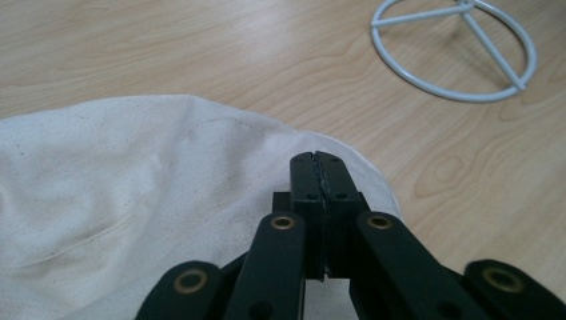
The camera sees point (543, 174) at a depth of 19.0 centimetres.
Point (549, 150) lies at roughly 19.9 centimetres from the camera.
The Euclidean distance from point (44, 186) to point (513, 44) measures 36.6 centimetres.
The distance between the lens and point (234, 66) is 22.5 centimetres.
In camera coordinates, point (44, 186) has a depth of 16.3 centimetres.
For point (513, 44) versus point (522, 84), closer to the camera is point (522, 84).
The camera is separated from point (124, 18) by 24.8 centimetres.
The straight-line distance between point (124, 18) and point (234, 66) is 11.2 centimetres.
